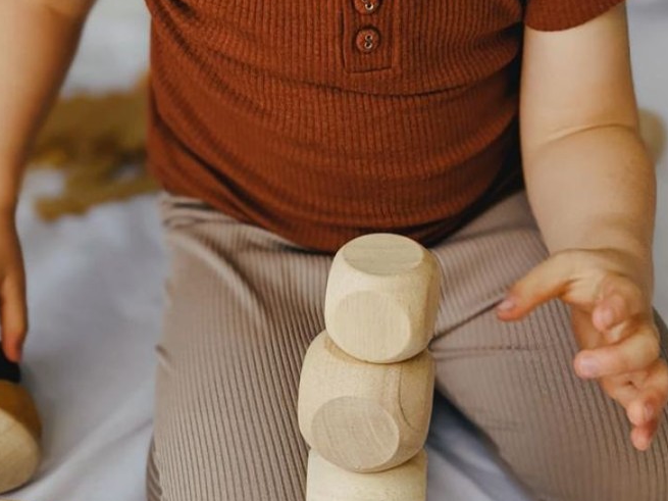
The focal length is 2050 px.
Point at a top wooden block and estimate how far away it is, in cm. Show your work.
Location: (382, 298)
Endpoints: (373, 361), (391, 235)
Size in pixels = sqrt((391 - 373)**2 + (361 - 235)**2) = 127 px
Real size ~ 4.1 cm
Distance from the camera = focal length * real size / size in pixels = 2050 * 4.1 / 127 = 66.2 cm
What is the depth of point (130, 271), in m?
1.064
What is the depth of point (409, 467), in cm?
70.1
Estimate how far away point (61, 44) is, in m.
0.936
